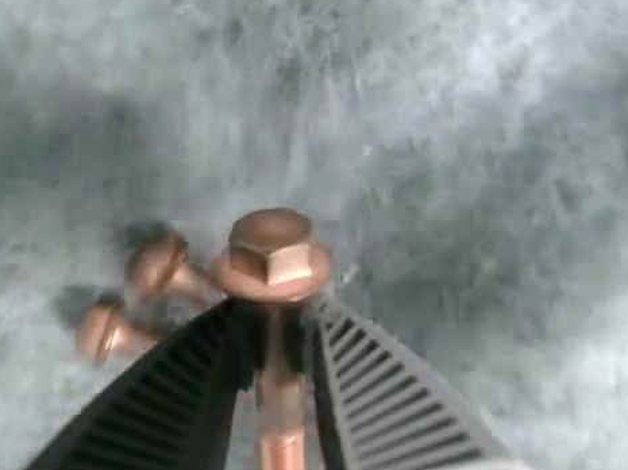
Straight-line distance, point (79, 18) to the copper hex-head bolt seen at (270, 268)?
Roughly 8.3 centimeters in a straight line.
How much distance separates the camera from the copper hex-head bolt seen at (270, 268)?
Looks like 11.5 centimeters.
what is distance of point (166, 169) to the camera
Maybe 16.2 centimeters.
